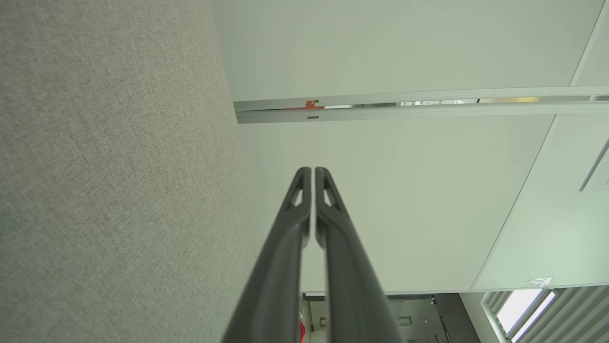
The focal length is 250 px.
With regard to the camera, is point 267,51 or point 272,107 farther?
point 272,107

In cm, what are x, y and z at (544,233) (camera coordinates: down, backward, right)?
(24.8, -95.1, 96.4)

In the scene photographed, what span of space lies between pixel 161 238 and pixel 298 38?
23.19 inches

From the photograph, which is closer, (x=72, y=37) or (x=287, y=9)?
(x=72, y=37)

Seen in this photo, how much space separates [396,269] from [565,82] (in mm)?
894

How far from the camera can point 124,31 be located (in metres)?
0.173

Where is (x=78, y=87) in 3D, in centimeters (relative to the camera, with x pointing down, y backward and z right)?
(-5.1, -14.1, -13.6)

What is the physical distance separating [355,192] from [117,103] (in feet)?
2.608

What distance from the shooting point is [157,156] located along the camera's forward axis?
0.209 metres

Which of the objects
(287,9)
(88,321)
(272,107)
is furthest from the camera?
(272,107)

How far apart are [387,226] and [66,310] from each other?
965mm

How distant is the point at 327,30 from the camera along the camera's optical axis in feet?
2.008

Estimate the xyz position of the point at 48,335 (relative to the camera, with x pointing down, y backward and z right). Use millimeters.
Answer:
(90, -127, -140)

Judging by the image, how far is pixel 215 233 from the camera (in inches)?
12.24

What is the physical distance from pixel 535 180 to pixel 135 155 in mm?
1122

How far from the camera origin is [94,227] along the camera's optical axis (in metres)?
0.153

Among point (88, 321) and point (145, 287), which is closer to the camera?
point (88, 321)

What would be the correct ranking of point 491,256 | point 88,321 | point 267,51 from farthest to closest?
point 491,256
point 267,51
point 88,321

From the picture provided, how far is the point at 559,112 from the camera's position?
0.687 meters

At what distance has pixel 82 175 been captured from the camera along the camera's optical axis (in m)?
0.145

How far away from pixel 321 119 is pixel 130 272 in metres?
0.636

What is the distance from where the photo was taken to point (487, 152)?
0.772m

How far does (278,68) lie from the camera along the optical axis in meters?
0.669
